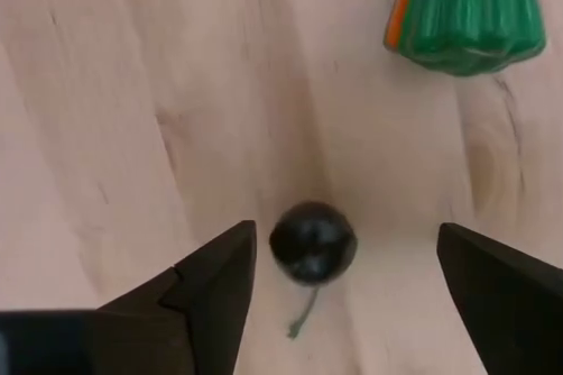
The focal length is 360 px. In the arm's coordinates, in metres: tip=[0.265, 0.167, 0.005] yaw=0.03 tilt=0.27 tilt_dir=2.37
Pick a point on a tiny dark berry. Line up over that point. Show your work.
Tiny dark berry: at (313, 241)
Going straight down, the gripper lands at: (342, 237)
Gap right in the image ≈ -0.008 m
Gap up in the image ≈ 0.000 m
Image right, in the arm's axes = (cos(yaw), sin(yaw)) = (cos(0.03), sin(0.03)) = (1.000, 0.030)
Image up, in the arm's axes = (-sin(yaw), cos(yaw)) = (-0.030, 1.000)
Move = gap right * image right + gap up * image up = -0.008 * (1.000, 0.030) + 0.000 * (-0.030, 1.000) = (-0.008, 0.000) m
Target = tip + move = (0.265, 0.167) + (-0.008, 0.000) = (0.257, 0.167) m
Distance to move = sqrt((-0.008)^2 + 0.000^2) = 0.008 m
Lined up before the move (within 0.02 m)? 0.008 < 0.02, so yes
